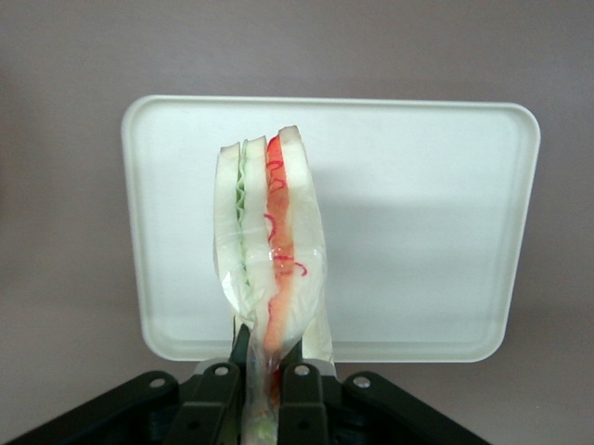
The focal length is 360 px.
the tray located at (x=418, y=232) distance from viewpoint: 14.1 inches
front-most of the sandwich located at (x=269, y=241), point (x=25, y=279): the sandwich located at (x=269, y=241)
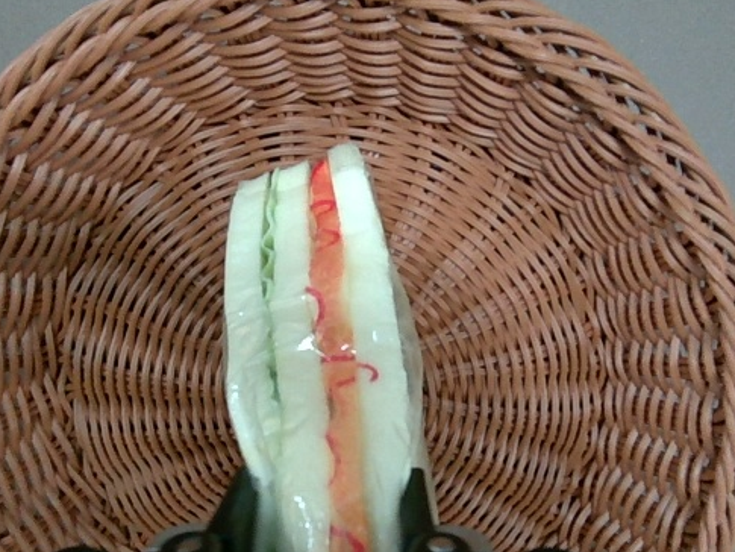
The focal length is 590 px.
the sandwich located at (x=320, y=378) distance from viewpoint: 5.8 inches
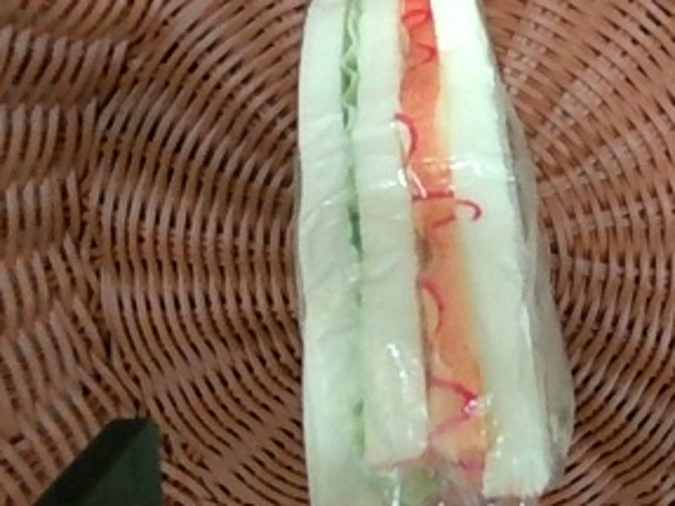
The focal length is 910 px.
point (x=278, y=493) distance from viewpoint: 12.3 inches
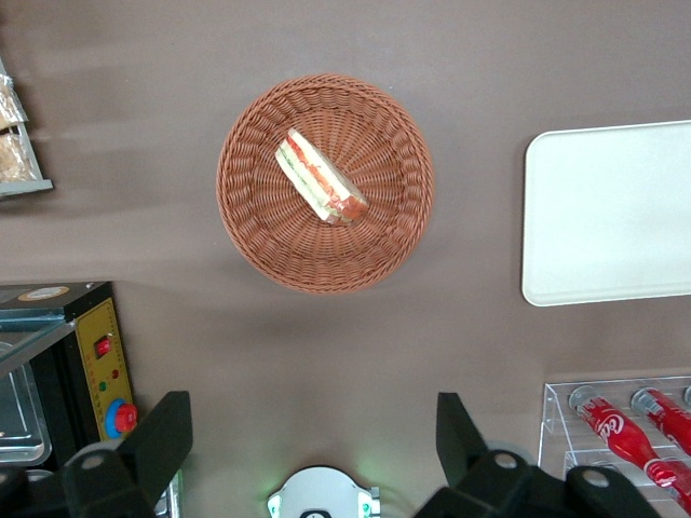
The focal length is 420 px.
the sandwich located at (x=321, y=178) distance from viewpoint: 20.0 inches
